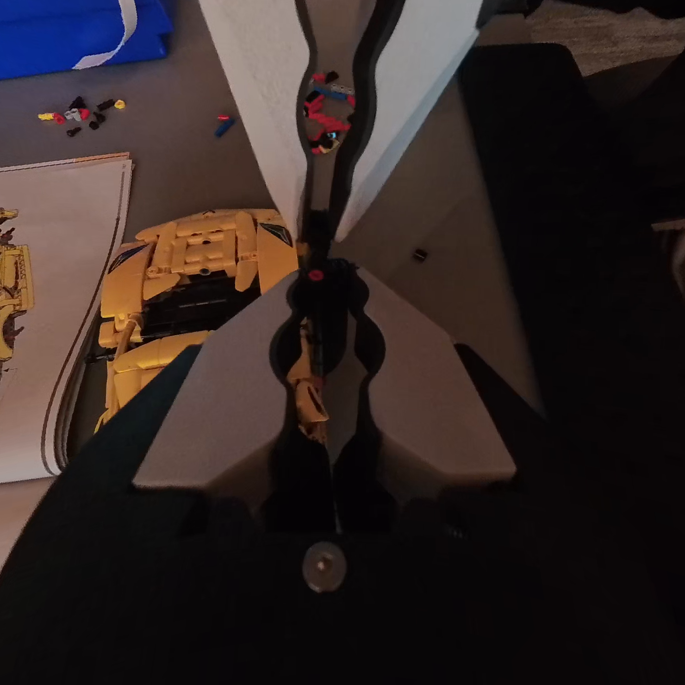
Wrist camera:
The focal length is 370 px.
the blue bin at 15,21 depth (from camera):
29cm
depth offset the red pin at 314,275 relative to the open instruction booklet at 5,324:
-13cm
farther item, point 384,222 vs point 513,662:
point 384,222
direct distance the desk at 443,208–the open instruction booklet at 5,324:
33cm
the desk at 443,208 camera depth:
28cm
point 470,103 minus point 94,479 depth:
23cm
